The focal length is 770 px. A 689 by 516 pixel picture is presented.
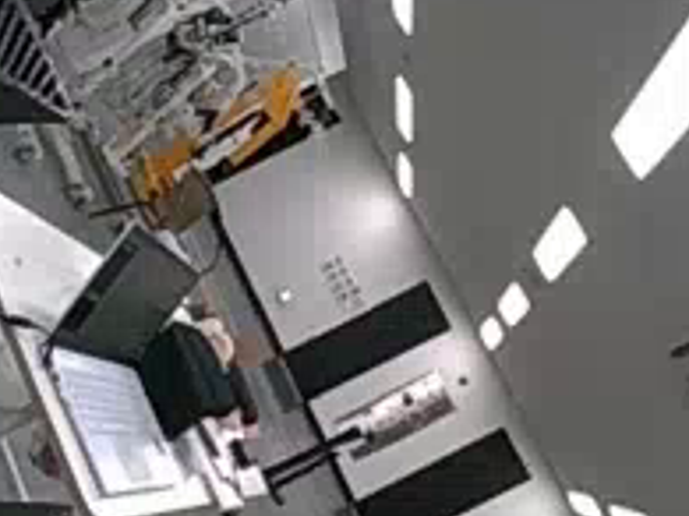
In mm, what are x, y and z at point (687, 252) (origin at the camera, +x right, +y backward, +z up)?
(1685, -3784, 23)

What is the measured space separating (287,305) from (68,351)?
8.39 m

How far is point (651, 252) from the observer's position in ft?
13.67

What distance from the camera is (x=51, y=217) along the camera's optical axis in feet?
13.01

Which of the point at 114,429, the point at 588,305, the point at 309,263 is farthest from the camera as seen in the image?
the point at 309,263

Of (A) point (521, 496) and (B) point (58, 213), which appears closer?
(B) point (58, 213)

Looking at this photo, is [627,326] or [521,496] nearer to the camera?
[627,326]

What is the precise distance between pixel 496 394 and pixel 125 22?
679.4 centimetres

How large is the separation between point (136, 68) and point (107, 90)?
28.3cm

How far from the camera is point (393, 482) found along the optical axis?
9.95 m

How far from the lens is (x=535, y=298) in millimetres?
6832

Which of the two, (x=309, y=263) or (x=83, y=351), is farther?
(x=309, y=263)

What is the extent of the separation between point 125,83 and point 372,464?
248.14 inches

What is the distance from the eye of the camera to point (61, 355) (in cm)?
115.7

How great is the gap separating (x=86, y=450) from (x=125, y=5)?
478.2cm

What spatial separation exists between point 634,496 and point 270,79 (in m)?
4.77

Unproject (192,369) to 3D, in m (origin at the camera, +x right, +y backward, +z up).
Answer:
(-0.289, -1.445, -0.213)

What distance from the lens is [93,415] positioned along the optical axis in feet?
3.80

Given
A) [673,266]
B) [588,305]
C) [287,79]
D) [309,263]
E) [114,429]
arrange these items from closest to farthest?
[114,429] → [673,266] → [588,305] → [287,79] → [309,263]

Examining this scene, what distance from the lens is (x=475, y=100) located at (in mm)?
5911

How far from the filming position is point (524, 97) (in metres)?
4.92

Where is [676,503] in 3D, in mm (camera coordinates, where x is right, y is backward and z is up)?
(2509, -5681, -1860)

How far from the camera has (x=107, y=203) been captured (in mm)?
5124
